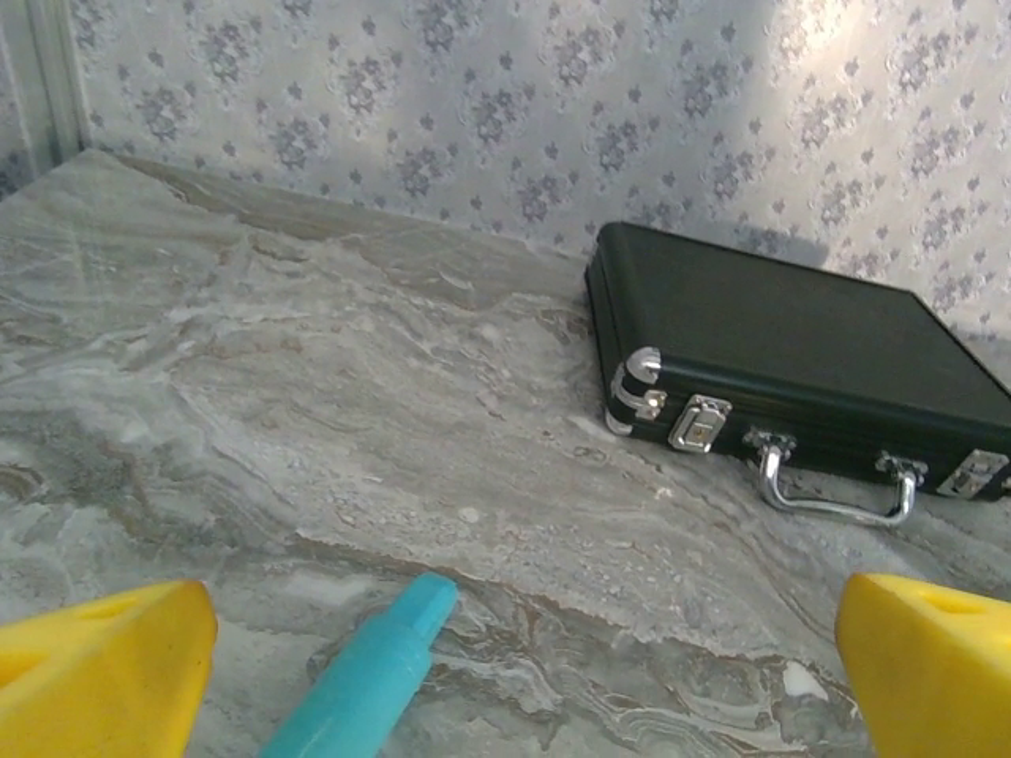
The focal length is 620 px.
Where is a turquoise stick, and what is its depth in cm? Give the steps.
Location: (367, 678)
Edge pixels: (338, 655), (405, 708)
Size in pixels = √((405 − 338)² + (708 − 655)²) = 85 px
True size ≈ 3.1 cm
Depth = focal length × true size / size in pixels = 620 × 3.1 / 85 = 22.6 cm
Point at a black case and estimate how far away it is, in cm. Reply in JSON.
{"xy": [790, 349], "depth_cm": 41.0}
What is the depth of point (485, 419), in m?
0.385
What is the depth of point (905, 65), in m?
0.531
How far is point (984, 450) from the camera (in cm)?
39.4
